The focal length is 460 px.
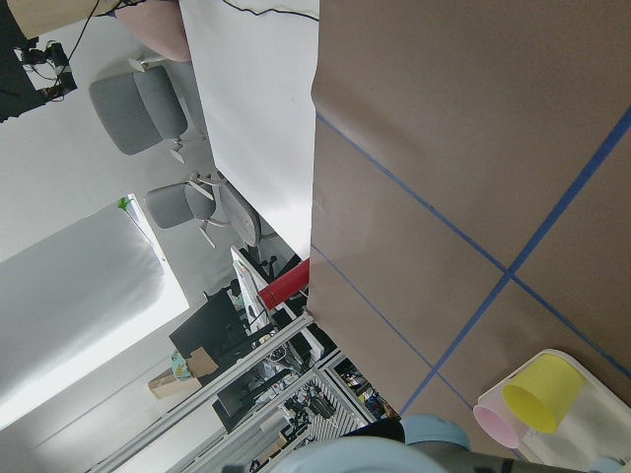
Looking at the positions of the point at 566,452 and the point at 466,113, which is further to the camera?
the point at 566,452

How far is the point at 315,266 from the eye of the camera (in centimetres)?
115.8

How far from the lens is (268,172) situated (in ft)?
4.472

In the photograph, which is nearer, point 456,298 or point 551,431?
point 551,431

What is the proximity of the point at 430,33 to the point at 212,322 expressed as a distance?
183.9 cm

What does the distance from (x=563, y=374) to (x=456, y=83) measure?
0.388m

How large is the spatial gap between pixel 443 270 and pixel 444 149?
0.222 metres

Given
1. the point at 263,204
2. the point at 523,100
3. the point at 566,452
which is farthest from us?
the point at 263,204

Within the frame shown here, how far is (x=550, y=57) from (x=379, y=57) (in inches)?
8.93

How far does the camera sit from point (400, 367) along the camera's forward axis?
1065 millimetres

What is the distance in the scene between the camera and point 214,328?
2135mm

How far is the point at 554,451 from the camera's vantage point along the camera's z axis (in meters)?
0.744

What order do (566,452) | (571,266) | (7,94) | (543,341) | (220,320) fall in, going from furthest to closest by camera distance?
1. (220,320)
2. (7,94)
3. (566,452)
4. (543,341)
5. (571,266)

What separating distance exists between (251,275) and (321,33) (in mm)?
1711

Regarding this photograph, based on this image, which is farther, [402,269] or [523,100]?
[402,269]

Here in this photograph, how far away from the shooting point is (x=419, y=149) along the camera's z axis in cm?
61.3

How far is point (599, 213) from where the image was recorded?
451 millimetres

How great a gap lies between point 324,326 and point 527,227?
900 mm

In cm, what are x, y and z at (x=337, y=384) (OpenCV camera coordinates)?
(8.7, 62.4, 189.9)

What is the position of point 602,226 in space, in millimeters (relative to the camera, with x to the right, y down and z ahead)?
(287, -9, 457)

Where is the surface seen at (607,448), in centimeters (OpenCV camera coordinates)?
(40.6, 29.9, 63.3)

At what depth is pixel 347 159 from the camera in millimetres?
767

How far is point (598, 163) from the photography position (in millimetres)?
425
